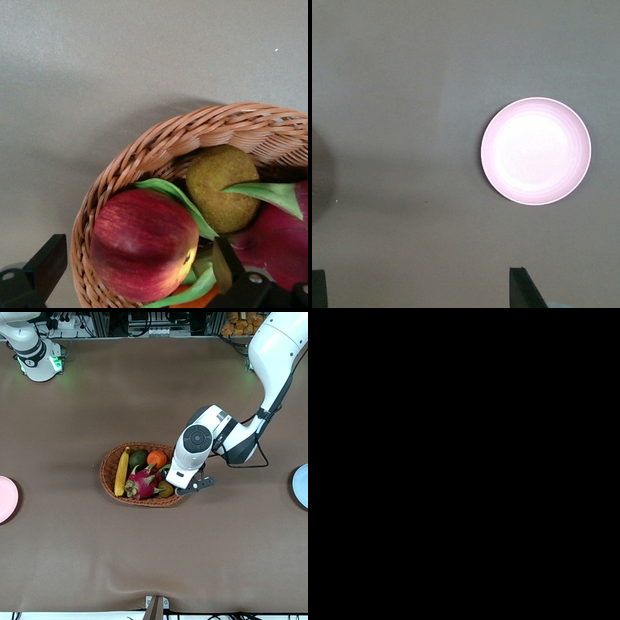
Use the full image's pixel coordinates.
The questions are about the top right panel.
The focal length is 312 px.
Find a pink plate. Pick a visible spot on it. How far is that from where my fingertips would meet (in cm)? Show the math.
Where the fingertips would meet: at (418, 273), depth ≈ 16.4 cm
Pink plate: at (535, 152), depth ≈ 57.9 cm
Forward = object depth − fingertip depth = 57.9 − 16.4 = 41.5 cm
Right of the fingertips ≈ 19.1 cm
Down from the fingertips ≈ -7.5 cm
Distance = √(forward² + right² + down²) = √(41.5² + 19.1² + (-7.5)²) = 46.3 cm
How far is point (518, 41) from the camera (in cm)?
57.1
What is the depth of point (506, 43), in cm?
57.4
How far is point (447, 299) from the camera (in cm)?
63.1
